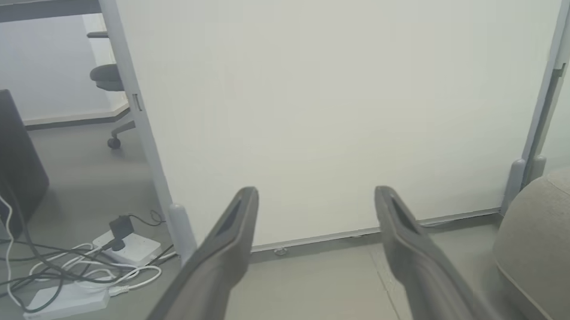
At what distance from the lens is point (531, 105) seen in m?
0.714

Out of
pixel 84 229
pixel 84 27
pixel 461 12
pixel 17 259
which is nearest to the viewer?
pixel 461 12

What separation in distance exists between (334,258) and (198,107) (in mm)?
556

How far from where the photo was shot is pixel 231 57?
2.016 ft

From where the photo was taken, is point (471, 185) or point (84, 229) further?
point (84, 229)

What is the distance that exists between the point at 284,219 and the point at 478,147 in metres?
0.575

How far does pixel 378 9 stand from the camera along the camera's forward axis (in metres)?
0.596

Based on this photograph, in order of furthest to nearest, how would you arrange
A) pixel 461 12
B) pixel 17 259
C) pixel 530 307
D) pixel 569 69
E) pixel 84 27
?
1. pixel 84 27
2. pixel 17 259
3. pixel 569 69
4. pixel 461 12
5. pixel 530 307

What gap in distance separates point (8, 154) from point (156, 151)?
3.238 ft

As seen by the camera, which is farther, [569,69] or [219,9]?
[569,69]

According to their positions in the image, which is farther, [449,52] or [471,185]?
[471,185]

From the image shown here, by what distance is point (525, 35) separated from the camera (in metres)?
0.638

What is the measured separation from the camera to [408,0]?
59.2 cm

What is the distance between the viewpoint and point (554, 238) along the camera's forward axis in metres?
0.445

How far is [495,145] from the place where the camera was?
0.755 meters

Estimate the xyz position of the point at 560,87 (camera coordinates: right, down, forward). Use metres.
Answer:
(0.740, -0.200, 0.696)

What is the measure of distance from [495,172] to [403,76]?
0.440 metres

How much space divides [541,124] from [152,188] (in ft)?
4.947

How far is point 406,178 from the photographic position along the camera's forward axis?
77.2cm

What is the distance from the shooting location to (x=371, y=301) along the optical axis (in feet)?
2.267

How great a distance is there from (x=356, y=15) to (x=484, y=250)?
745 mm

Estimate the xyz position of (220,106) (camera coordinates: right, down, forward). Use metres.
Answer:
(-0.135, -0.115, 0.652)

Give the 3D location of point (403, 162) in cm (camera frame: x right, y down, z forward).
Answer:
(31.6, 0.6, 75.1)
